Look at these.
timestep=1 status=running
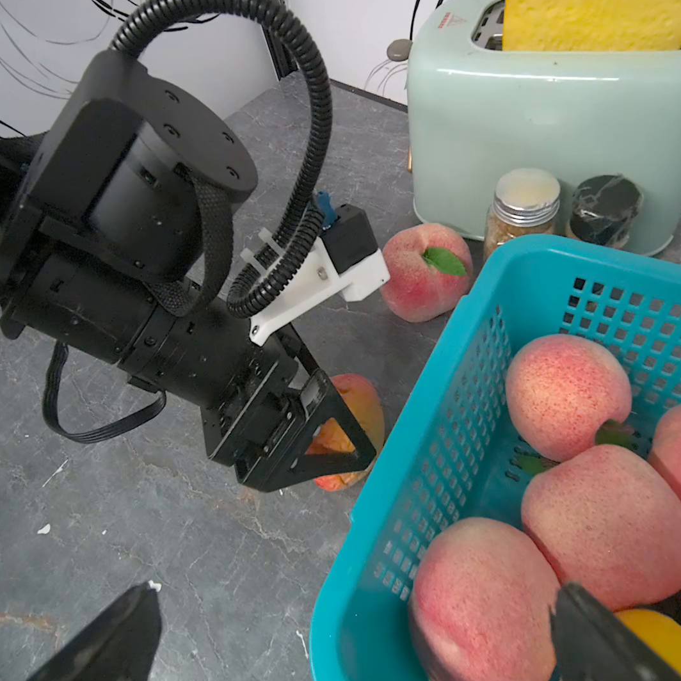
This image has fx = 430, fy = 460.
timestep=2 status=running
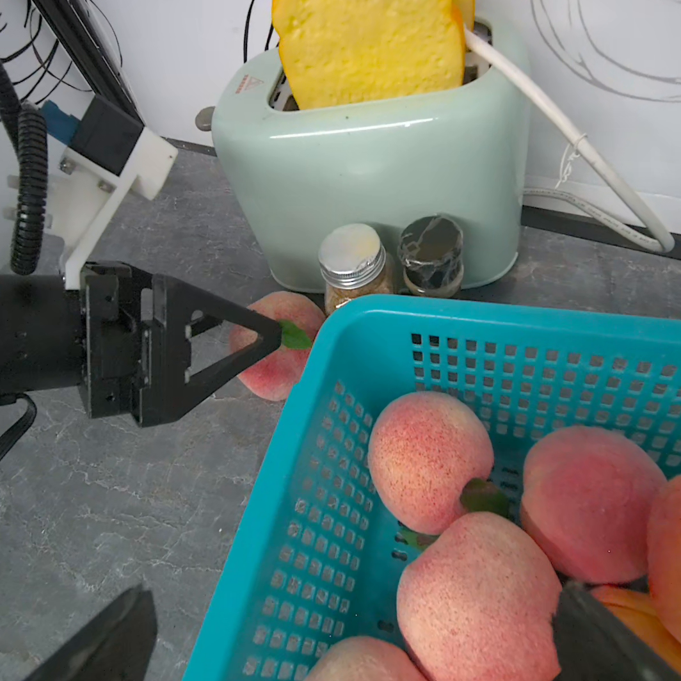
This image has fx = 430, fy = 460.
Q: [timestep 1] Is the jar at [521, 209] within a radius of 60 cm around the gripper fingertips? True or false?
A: True
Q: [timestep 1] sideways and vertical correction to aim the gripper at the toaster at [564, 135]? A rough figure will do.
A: 14 cm to the right and 6 cm up, roughly.
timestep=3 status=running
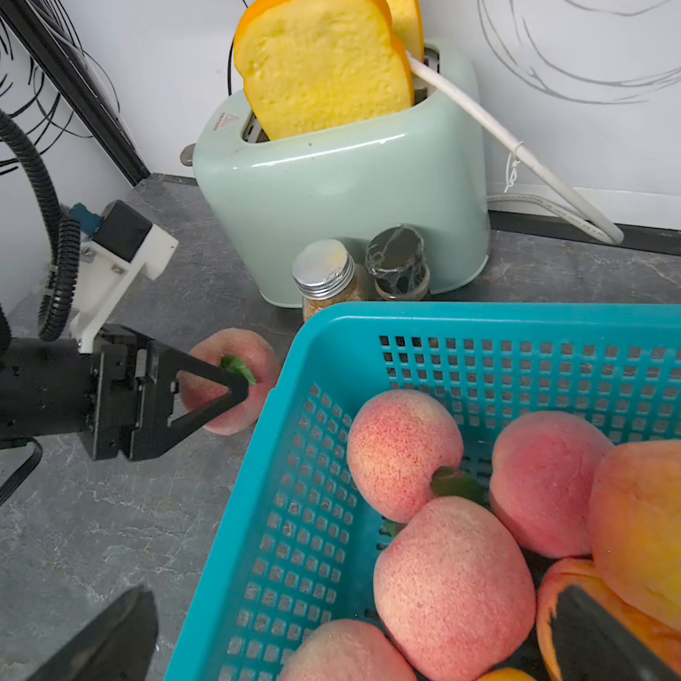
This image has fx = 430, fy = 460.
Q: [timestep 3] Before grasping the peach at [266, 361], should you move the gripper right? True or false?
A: False
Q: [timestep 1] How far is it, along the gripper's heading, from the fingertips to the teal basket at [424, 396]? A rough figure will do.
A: About 13 cm, forward only.
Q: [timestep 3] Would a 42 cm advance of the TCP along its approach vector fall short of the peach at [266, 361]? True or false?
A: False
